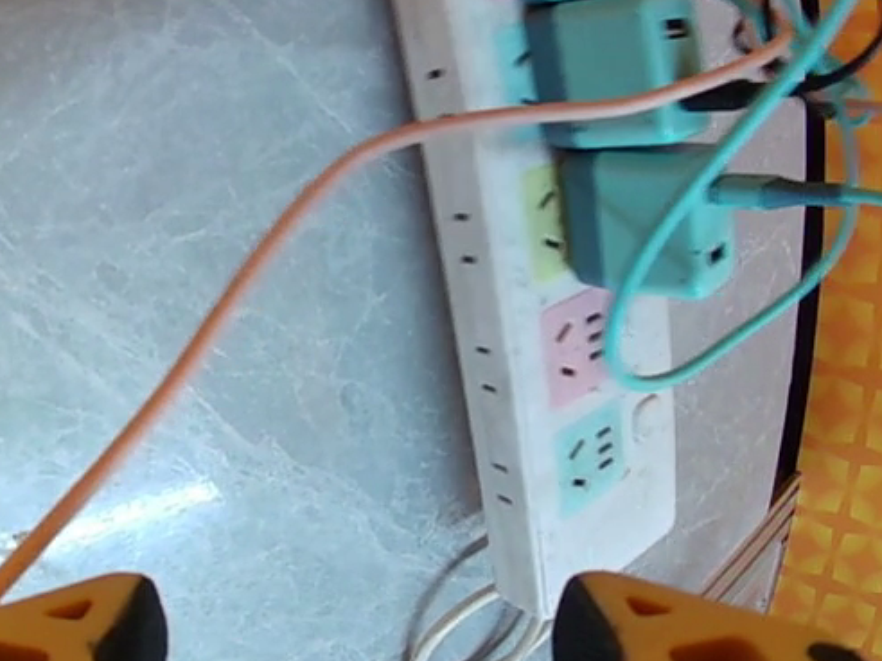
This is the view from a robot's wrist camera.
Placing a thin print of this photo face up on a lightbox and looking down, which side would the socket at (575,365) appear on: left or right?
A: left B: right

B

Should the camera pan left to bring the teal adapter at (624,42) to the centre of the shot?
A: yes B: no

B

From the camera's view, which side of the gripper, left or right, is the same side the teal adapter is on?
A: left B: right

B

